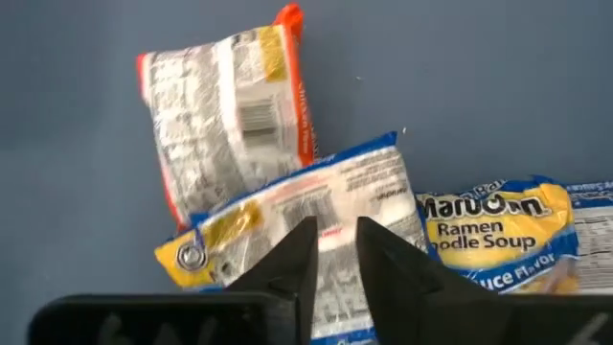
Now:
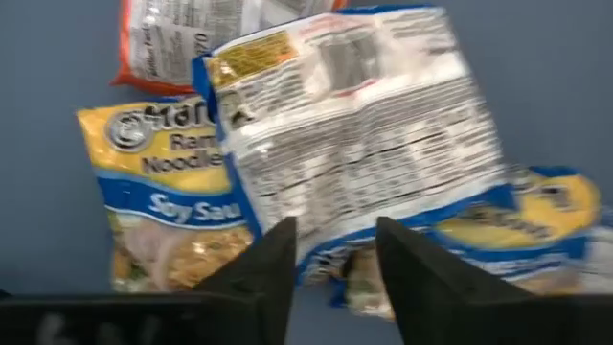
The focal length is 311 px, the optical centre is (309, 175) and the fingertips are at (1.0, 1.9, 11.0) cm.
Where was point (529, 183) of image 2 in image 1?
[504, 203]
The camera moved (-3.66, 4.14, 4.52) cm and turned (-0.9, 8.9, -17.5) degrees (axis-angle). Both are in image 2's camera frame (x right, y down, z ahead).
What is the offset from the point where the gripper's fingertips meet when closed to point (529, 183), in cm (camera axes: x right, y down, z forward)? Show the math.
Match in image 1: (504, 203)
Lens distortion: small
Without the rotation = (504, 203) rotated by (0.9, -8.9, 17.5) degrees = (428, 242)
Parallax in x = 428 - 529 = -101 px
Pixels from centre = 428 - 309 = 119 px
Depth = (focal length × move right - pixels from centre × move ahead) / parallax = (311 × (-3.66) - 119 × 4.52) / (-101) = (-1138.26 - 537.88) / (-101) = -1676.14 / (-101) = 16.6 cm
Right of the camera ≈ 11.9 cm
Down from the camera ≈ 0.4 cm
From the fingertips = (right, down, depth) - fingertips = (11.9, 0.4, 16.6) - (1.0, 1.9, 11.0) = (10.9, -1.5, 5.6) cm
Is that point where the fingertips would close? no
